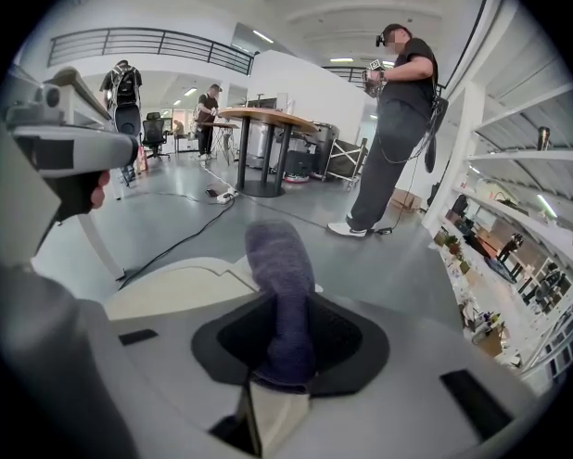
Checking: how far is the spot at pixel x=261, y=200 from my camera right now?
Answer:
roughly 1.28 m
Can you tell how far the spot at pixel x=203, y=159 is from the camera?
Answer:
roughly 2.51 m
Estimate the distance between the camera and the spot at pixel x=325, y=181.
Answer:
roughly 2.54 m
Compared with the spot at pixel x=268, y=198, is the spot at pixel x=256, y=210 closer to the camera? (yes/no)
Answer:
yes
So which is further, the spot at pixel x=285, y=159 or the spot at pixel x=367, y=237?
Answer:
the spot at pixel x=285, y=159
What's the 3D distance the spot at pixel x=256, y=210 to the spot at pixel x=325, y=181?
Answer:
roughly 1.91 m
